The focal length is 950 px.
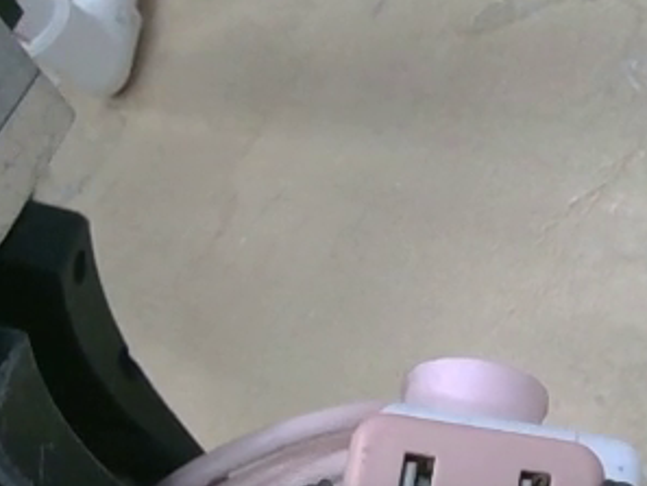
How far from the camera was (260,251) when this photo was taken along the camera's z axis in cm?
39.2

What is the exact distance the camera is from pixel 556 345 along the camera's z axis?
0.941 feet

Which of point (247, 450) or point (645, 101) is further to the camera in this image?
point (645, 101)

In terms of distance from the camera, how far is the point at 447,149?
350mm

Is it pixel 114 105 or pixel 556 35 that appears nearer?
pixel 556 35

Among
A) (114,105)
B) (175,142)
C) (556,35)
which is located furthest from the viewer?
(114,105)

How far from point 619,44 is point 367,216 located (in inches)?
4.38

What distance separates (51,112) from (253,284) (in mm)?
227

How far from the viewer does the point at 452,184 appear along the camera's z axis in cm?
34.2

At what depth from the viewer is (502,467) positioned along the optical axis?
127mm

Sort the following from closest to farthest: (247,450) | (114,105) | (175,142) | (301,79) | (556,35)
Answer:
(247,450) → (556,35) → (301,79) → (175,142) → (114,105)

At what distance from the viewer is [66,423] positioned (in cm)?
20.8

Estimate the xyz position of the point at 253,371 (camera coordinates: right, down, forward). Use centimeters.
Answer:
(-2.5, 4.9, 36.7)

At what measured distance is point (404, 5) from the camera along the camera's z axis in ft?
1.307

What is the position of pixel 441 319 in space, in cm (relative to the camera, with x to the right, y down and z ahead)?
(4.1, 2.6, 32.0)

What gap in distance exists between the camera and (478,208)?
329mm

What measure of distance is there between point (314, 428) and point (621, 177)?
0.440ft

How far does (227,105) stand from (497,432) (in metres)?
0.335

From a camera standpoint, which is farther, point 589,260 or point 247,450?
point 589,260

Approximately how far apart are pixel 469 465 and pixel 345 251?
0.236 meters

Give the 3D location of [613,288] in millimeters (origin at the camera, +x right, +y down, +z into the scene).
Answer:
(89, 14, 282)

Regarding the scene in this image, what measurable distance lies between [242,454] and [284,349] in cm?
12.6

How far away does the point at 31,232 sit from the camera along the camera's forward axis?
0.211m
